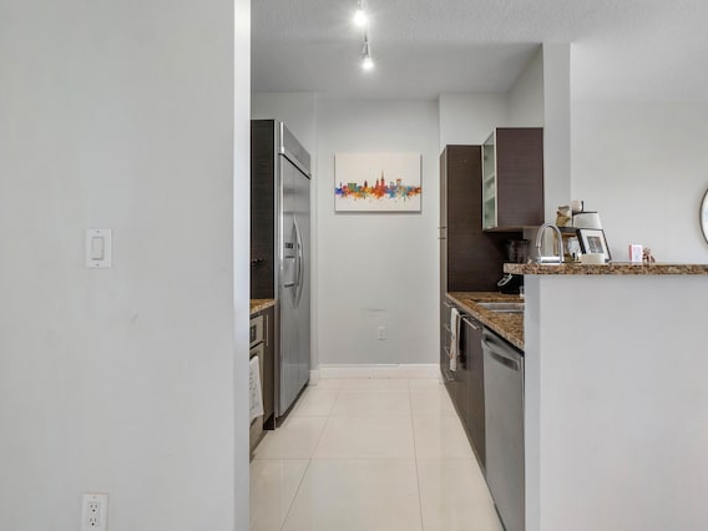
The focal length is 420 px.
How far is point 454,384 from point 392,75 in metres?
2.63

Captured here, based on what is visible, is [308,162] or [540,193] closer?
[540,193]

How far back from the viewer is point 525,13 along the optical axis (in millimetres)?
2669

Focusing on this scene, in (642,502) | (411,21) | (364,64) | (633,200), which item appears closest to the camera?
(642,502)

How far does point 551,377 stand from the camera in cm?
127

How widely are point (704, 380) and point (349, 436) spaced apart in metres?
2.03

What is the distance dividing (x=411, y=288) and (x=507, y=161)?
162cm

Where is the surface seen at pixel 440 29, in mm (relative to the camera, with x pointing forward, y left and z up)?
(2896, -598, 1622)

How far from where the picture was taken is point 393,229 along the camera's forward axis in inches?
167

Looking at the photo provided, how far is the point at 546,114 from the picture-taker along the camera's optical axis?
3049 millimetres

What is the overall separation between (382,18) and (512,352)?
7.63ft

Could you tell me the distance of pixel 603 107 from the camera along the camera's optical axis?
13.4 feet

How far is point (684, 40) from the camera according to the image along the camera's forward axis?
2947 millimetres

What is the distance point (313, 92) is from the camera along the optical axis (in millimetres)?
4078

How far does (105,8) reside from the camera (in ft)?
4.17

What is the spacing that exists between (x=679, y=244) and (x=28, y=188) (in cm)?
493

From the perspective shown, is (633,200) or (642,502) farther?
(633,200)

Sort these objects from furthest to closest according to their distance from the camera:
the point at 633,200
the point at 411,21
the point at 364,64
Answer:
the point at 633,200, the point at 364,64, the point at 411,21

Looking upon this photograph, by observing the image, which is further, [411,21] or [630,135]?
[630,135]

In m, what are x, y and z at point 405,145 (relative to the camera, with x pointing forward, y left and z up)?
(4.24, -0.52, 1.21)

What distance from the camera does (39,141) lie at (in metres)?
1.29

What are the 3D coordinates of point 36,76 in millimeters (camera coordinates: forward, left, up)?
(1289, 938, 559)

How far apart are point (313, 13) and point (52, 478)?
2.77 metres
